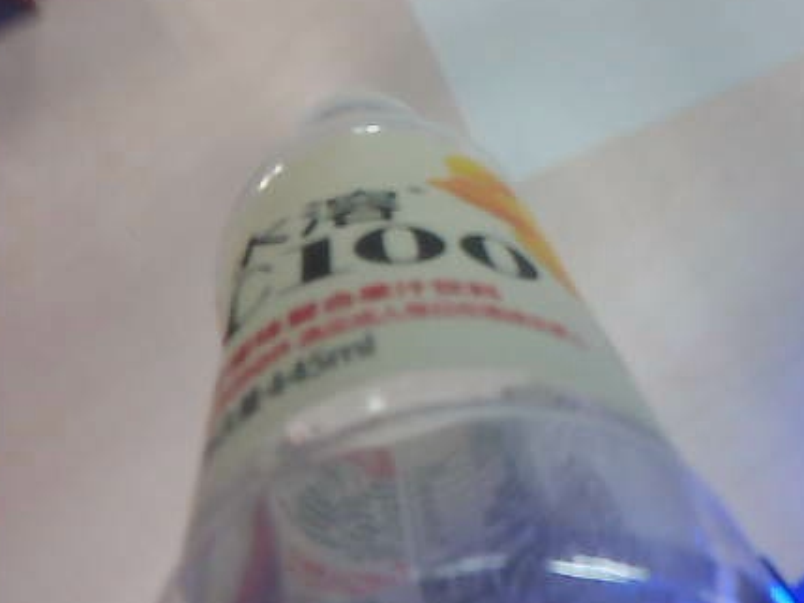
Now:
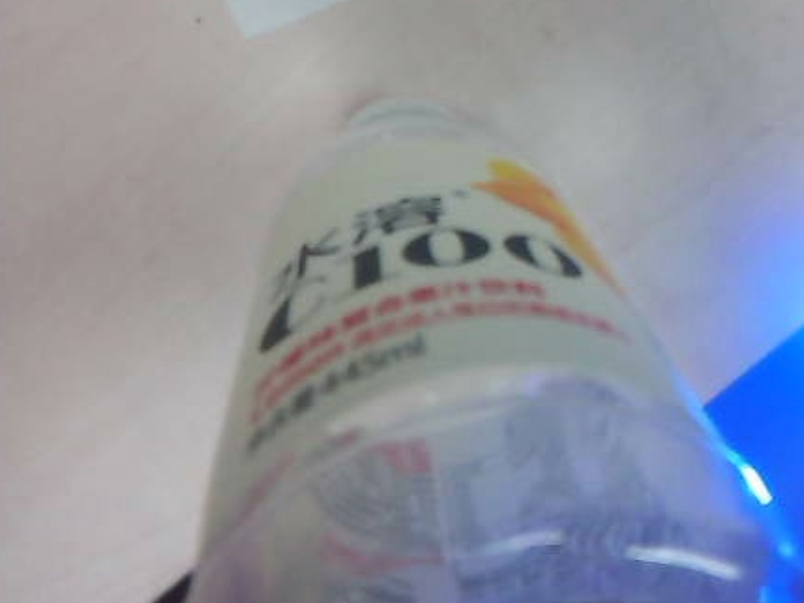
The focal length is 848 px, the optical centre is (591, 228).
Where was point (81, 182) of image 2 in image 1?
hidden
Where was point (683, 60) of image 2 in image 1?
out of view
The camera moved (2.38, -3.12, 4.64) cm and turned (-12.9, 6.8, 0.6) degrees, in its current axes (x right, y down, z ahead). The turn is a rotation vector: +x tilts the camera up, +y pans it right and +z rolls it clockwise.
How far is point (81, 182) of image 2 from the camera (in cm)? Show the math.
In image 1: hidden, so can't triangulate
Depth ≈ 22.9 cm
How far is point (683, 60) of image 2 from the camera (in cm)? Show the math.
In image 1: out of view, so can't triangulate
Depth ≈ 27.2 cm
